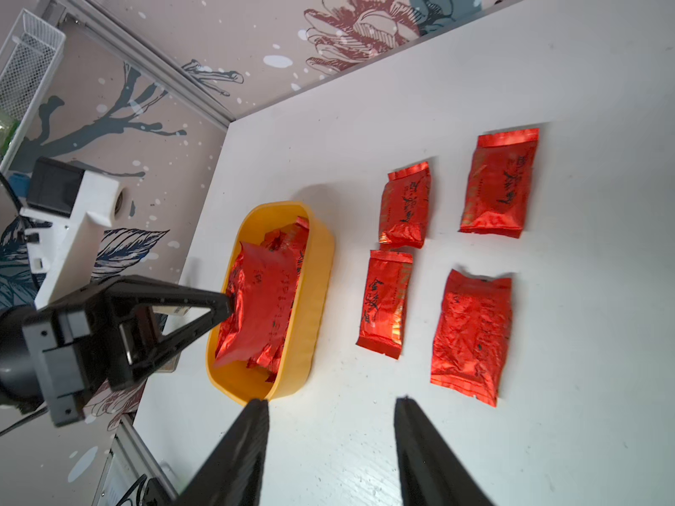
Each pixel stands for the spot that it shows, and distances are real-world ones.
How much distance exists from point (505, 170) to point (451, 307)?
0.135 m

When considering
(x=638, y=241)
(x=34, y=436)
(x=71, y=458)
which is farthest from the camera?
(x=71, y=458)

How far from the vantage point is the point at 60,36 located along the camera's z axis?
1.487 feet

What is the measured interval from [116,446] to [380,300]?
2.348 feet

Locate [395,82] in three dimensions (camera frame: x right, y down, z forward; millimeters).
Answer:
(85, -237, 423)

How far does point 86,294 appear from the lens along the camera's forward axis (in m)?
0.174

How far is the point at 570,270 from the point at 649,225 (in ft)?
0.189

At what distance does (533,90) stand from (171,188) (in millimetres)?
737

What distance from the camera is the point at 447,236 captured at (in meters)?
0.313

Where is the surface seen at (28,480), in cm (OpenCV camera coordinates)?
(-60.5, 41.5, 53.9)

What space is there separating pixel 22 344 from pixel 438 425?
319 mm

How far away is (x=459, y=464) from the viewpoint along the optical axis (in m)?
0.068

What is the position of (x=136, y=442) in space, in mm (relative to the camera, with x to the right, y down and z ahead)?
(-420, 368, 580)

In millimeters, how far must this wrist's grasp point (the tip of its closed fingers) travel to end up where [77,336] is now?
161

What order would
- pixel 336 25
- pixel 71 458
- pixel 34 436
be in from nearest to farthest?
pixel 336 25 < pixel 34 436 < pixel 71 458

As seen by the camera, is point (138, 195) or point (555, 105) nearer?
point (555, 105)

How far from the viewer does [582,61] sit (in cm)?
28.2

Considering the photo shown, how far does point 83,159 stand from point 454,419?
76.9 centimetres

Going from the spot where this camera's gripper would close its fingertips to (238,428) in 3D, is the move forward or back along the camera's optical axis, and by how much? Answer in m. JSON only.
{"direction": "back", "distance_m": 0.018}

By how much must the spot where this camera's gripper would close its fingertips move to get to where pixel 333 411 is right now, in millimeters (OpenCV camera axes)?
(-2, 124, 240)

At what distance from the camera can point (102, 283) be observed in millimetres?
198

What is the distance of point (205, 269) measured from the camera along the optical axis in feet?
1.987

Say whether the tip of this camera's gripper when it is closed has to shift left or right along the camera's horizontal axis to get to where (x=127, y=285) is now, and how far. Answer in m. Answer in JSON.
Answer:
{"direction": "left", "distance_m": 0.146}

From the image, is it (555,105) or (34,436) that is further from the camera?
(34,436)

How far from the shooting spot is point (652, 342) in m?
0.206

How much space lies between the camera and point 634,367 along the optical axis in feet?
0.682

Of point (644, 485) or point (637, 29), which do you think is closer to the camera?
point (644, 485)
